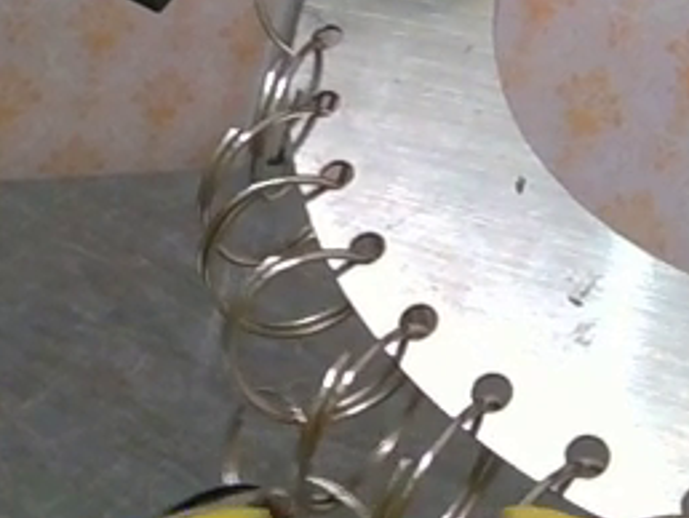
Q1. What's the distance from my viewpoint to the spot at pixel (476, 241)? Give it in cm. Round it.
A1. Its depth is about 12 cm.

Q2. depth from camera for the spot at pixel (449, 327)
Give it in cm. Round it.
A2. I'd estimate 11 cm.

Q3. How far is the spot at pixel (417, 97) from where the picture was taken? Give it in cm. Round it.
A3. I'd say 13 cm.

